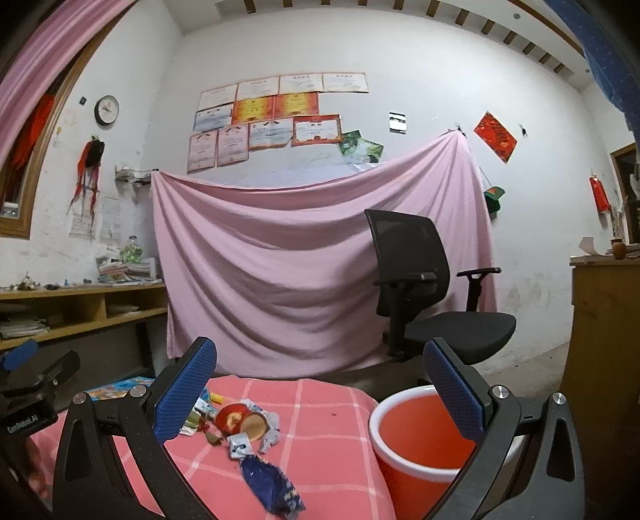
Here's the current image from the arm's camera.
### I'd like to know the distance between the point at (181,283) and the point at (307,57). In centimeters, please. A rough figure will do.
The point at (181,283) and the point at (307,57) are 170 cm apart.

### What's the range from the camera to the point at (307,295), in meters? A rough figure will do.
Relative to the camera, the point at (307,295) sits at a depth of 1.15 m.

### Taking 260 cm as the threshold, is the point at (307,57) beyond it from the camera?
No.

